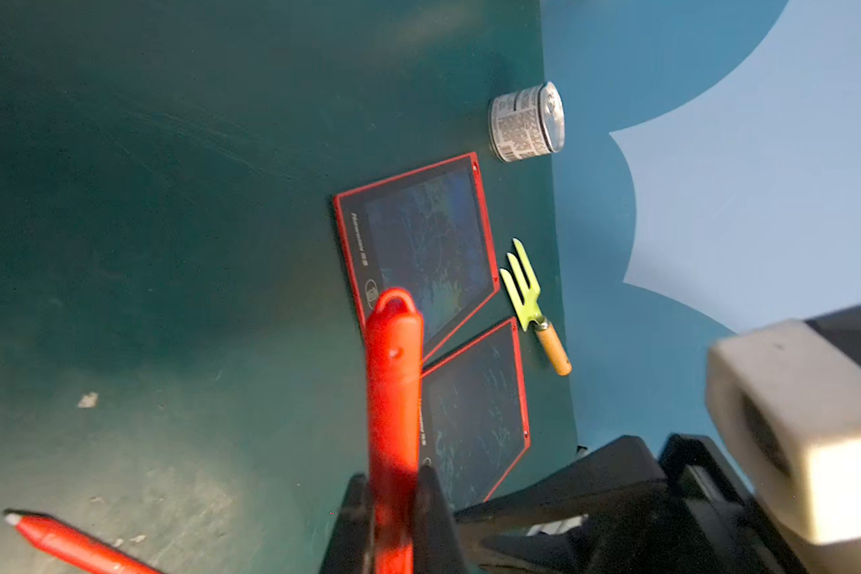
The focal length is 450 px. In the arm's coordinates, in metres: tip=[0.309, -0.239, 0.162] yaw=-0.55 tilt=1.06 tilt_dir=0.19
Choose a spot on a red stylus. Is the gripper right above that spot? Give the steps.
Red stylus: pixel (393, 400)
Where the gripper would land: (106, 398)
Error right in the image ≈ -0.015 m (measured parallel to the ground, though from here the point appears right of the landing spot)
Error up in the image ≈ 0.019 m
Image right, in the arm's axes = (cos(yaw), sin(yaw)) = (cos(-0.55), sin(-0.55)) = (0.853, -0.523)
Image up, in the arm's axes = (-sin(yaw), cos(yaw)) = (0.523, 0.853)
Move = error right × image right + error up × image up = -0.015 × (0.853, -0.523) + 0.019 × (0.523, 0.853) = (-0.003, 0.024) m
New position = tip + move = (0.309, -0.239) + (-0.003, 0.024) = (0.306, -0.215) m
Length of the move = √((-0.003)² + 0.024²) = 0.024 m
Lined up (within 0.02 m)? 0.024 ≥ 0.02, so no
